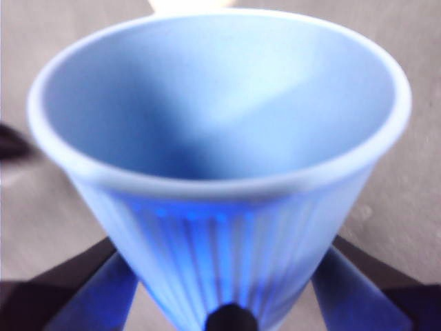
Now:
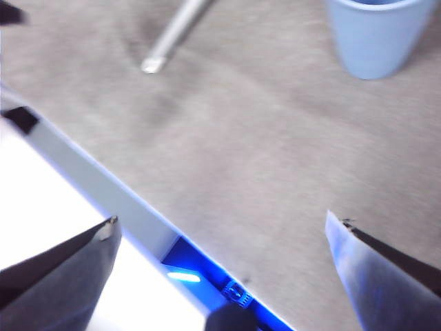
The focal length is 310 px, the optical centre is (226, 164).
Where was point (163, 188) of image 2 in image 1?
out of view
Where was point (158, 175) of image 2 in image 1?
out of view
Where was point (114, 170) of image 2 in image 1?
out of view
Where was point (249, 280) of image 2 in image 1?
out of view
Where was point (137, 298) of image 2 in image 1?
on the gripper
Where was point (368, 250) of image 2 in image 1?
moved
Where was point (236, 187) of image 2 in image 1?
out of view
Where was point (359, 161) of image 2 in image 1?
out of view
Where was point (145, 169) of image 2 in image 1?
out of view
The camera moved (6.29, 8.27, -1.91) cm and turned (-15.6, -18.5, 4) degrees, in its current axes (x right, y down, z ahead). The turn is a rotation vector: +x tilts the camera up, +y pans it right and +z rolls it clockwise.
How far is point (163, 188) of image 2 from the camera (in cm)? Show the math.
Match in image 1: out of view, so can't triangulate
Depth by eye ≈ 33.1 cm
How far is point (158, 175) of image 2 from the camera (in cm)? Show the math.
Match in image 1: out of view, so can't triangulate
Depth by eye ≈ 33.8 cm
